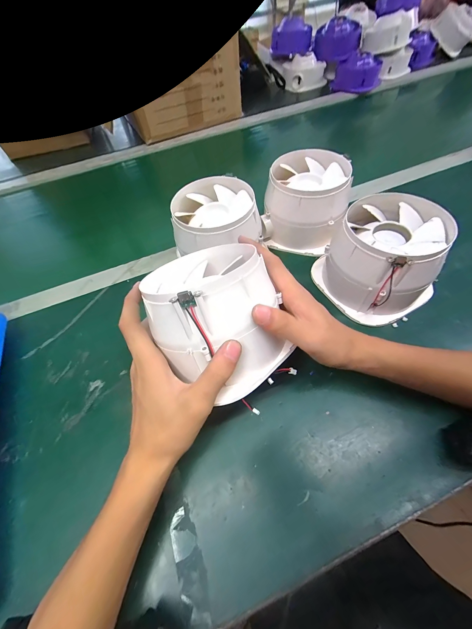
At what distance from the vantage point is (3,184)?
685mm

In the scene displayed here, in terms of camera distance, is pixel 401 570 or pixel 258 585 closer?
pixel 258 585

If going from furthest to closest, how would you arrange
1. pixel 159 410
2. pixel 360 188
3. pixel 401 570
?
1. pixel 360 188
2. pixel 401 570
3. pixel 159 410

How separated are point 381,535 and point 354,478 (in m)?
0.041

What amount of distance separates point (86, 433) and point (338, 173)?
0.479 meters

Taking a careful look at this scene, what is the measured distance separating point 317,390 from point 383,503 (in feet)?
0.356

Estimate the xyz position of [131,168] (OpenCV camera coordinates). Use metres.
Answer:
(-0.306, -0.428, 0.733)

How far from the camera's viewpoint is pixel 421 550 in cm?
77.3

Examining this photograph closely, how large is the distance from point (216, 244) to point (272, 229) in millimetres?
126

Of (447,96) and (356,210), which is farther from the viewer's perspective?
(447,96)

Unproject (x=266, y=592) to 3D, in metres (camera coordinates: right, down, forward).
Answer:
(0.024, 0.223, 0.200)

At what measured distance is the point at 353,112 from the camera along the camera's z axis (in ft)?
2.863

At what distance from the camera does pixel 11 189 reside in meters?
0.699

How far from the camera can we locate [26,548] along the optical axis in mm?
222

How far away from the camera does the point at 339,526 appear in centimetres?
21.7

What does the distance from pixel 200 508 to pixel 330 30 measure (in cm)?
118.1

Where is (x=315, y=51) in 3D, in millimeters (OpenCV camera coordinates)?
(243, -803, 763)

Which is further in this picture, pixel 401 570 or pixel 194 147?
pixel 194 147

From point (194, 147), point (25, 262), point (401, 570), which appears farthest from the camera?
point (25, 262)

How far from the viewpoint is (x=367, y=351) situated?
23.3 cm

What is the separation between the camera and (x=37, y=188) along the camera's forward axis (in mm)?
709

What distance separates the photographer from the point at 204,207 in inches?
14.07

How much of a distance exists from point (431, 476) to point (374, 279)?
0.642 ft
